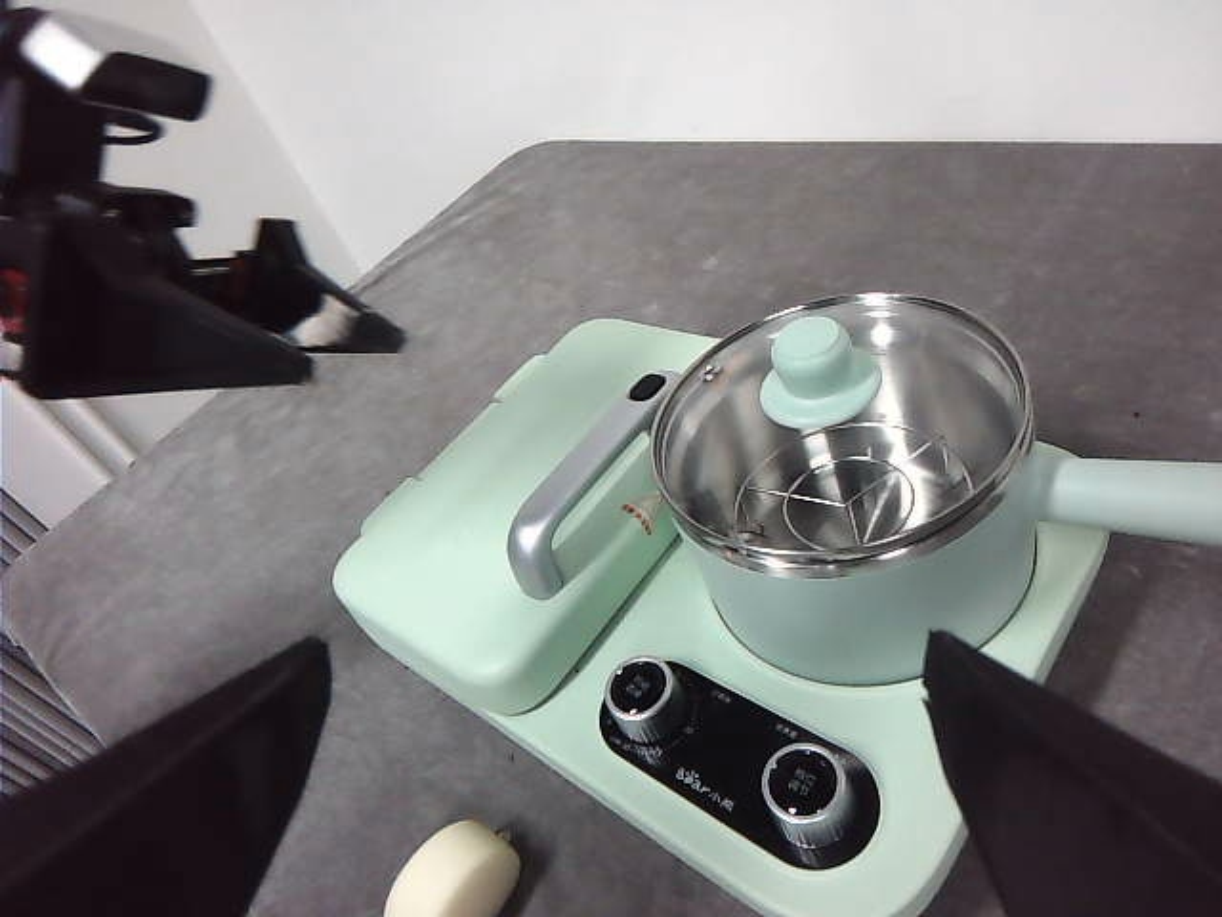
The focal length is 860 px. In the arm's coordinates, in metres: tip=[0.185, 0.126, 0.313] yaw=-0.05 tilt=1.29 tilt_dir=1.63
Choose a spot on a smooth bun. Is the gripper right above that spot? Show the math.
Smooth bun: pixel (455, 874)
Spot straight below the gripper: below the picture
Offset right in the picture ≈ -0.176 m
Offset up in the picture ≈ 0.109 m
Picture right, in the arm's axes = (cos(yaw), sin(yaw)) = (cos(-0.05), sin(-0.05)) = (0.999, -0.050)
Picture up, in the arm's axes = (-sin(yaw), cos(yaw)) = (0.050, 0.999)
Move = offset right × picture right + offset up × picture up = -0.176 × (0.999, -0.050) + 0.109 × (0.050, 0.999) = (-0.170, 0.118) m
Goal = tip + move = (0.185, 0.126) + (-0.170, 0.118) = (0.015, 0.244) m
Length of the move = √((-0.170)² + 0.118²) = 0.207 m
Lined up (within 0.02 m)? 0.207 ≥ 0.02, so no
